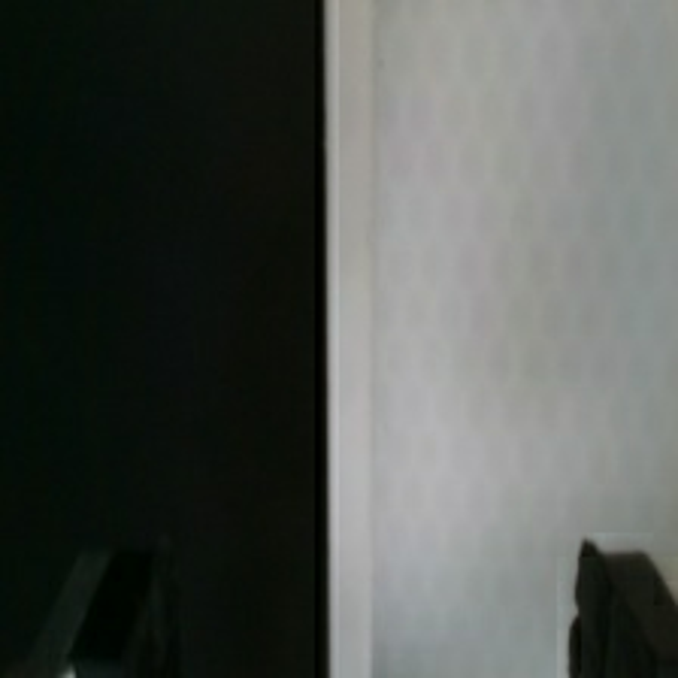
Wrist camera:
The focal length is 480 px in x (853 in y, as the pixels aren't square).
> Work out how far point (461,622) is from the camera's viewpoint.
10.6 cm
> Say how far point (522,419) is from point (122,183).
8.8 cm
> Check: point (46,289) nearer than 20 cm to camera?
Yes
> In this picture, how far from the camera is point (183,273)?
10.3 cm
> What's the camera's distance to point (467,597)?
10.5 cm
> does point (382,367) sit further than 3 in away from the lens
Yes
